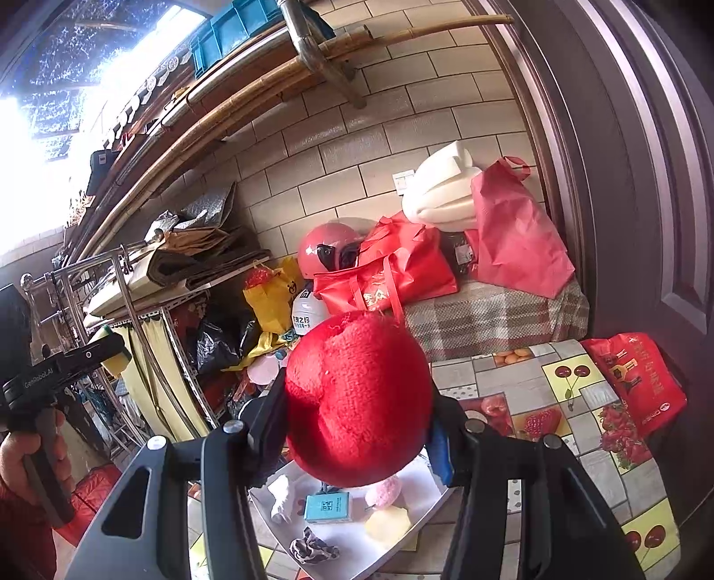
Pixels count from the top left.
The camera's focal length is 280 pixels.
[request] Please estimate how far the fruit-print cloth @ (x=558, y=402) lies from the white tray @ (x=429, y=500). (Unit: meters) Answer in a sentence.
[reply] The 3D distance between the fruit-print cloth @ (x=558, y=402) and the white tray @ (x=429, y=500) comes to 0.306 m.
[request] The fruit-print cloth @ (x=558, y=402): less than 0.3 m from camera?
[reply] no
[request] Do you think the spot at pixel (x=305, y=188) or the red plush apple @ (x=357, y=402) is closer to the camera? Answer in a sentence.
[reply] Of the spot at pixel (x=305, y=188) and the red plush apple @ (x=357, y=402), nearest the camera position is the red plush apple @ (x=357, y=402).
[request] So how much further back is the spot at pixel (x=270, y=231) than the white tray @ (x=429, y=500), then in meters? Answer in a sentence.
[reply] From the viewpoint, the spot at pixel (x=270, y=231) is farther than the white tray @ (x=429, y=500) by approximately 0.859 m.
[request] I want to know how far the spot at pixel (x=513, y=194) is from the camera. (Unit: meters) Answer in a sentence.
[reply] The estimated depth of the spot at pixel (x=513, y=194) from the camera is 0.579 m.
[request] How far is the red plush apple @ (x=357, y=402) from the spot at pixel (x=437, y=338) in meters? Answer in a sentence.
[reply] The direct distance between the red plush apple @ (x=357, y=402) and the spot at pixel (x=437, y=338) works out to 0.717 m.
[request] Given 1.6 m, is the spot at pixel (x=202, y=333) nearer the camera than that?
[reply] yes
